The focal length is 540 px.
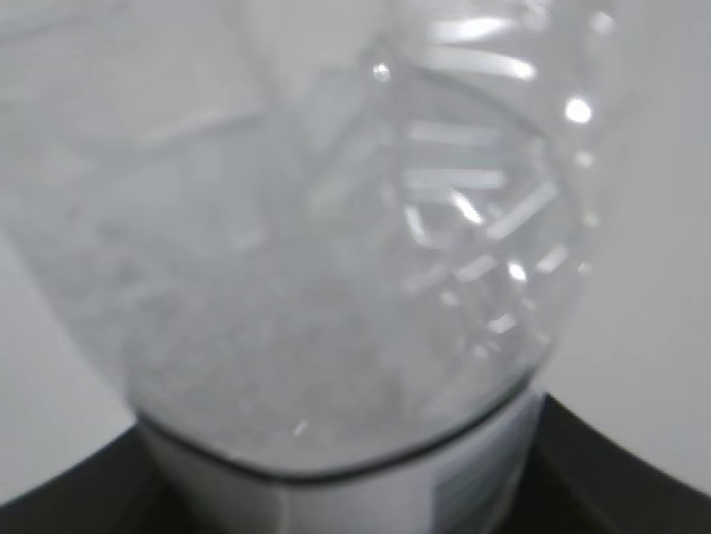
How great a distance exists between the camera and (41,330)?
23.0 centimetres

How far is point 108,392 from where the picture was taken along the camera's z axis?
0.841ft

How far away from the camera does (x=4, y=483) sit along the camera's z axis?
19.3 centimetres

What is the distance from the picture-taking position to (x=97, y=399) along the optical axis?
24.8 cm

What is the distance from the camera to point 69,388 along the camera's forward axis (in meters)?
0.235
